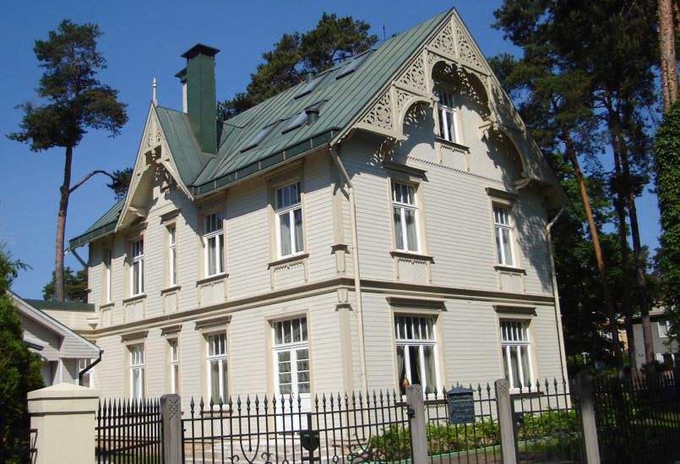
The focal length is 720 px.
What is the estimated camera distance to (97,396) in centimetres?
771

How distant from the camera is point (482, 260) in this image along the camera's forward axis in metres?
21.1

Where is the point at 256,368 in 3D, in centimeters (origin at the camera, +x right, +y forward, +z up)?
(-217, 1859, -355)

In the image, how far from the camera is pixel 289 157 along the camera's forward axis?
58.4 feet

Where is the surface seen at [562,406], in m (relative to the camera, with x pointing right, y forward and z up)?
(6.73, 21.70, -5.30)

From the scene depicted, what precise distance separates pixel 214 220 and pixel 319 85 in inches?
222

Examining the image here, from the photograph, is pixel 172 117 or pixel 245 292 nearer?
pixel 245 292

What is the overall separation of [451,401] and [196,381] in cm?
1166

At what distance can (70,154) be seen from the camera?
126 feet

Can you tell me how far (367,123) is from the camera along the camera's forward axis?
17.5 metres

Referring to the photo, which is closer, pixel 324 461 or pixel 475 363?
pixel 324 461

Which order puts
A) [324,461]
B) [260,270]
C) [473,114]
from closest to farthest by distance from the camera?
[324,461] < [260,270] < [473,114]

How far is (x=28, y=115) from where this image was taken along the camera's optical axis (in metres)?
37.5

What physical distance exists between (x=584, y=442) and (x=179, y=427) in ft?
20.9

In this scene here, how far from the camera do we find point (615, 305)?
39.2 metres

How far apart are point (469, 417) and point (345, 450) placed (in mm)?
5503

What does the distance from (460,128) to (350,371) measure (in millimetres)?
9028

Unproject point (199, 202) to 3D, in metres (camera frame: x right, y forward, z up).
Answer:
(-4.18, 21.38, 0.88)

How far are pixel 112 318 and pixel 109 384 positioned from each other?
2.29m

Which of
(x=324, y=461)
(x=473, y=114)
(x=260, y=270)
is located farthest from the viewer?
(x=473, y=114)

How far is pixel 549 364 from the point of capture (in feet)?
73.7

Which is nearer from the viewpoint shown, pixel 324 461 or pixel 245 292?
pixel 324 461

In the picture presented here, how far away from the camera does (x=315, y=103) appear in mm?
20375
